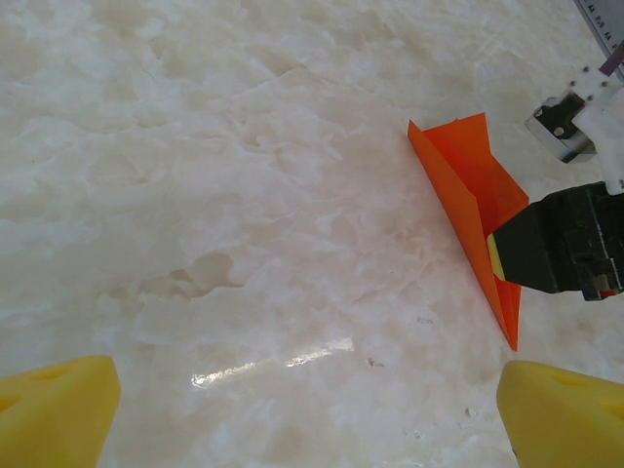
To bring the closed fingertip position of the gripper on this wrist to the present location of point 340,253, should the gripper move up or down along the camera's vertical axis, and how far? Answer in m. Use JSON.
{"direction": "up", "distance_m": 0.022}

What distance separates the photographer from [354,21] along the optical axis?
379 millimetres

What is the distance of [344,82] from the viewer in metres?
0.34

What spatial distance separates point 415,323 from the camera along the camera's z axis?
28.3 centimetres

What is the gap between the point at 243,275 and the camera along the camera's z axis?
25.3 cm

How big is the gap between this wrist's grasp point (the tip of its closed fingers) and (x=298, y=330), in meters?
0.16

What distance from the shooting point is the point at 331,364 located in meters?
0.25

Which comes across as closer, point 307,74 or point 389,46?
point 307,74

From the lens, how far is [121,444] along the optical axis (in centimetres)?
20.1

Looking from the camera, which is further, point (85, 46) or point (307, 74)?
point (307, 74)

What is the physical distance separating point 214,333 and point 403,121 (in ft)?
0.82

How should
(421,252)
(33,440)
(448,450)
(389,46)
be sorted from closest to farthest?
(33,440) < (448,450) < (421,252) < (389,46)

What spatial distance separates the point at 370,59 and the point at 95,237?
29.0cm

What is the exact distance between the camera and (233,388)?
22.8 centimetres

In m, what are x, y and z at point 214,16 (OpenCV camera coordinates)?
(-0.078, -0.188, 0.322)

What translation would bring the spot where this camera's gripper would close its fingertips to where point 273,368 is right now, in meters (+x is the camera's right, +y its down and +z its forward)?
(-0.021, 0.047, 0.146)

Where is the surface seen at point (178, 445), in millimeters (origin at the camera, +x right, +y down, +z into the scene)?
(-70, 114, 209)

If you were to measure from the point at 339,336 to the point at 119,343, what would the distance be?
136 millimetres

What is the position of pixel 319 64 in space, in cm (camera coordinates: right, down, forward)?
(1.2, -15.4, 34.2)

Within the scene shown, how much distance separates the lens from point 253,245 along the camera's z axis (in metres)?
0.26

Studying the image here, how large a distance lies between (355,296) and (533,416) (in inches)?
7.66

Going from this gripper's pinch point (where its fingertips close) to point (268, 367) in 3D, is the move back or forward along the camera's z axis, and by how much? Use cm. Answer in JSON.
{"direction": "forward", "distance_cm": 14.5}

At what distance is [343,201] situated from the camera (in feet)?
0.98

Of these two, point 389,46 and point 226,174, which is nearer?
point 226,174

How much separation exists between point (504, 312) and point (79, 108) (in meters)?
0.34

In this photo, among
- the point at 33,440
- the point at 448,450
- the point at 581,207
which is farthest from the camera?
the point at 448,450

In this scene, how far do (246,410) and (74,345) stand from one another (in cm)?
10.3
